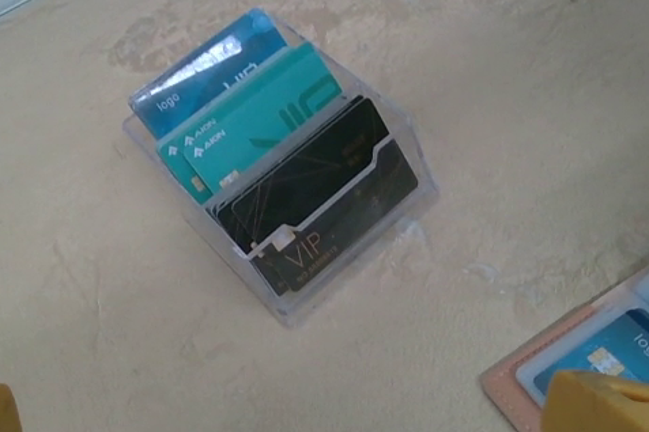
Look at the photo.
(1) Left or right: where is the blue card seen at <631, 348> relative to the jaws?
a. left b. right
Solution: b
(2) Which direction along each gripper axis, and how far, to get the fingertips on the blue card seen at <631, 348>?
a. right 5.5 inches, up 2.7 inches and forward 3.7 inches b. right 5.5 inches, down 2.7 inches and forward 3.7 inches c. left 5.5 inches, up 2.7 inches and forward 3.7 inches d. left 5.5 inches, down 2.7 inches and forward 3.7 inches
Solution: b
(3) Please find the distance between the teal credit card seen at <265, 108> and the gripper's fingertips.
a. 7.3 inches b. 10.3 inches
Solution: a
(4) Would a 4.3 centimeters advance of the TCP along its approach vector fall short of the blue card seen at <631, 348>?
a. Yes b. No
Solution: a
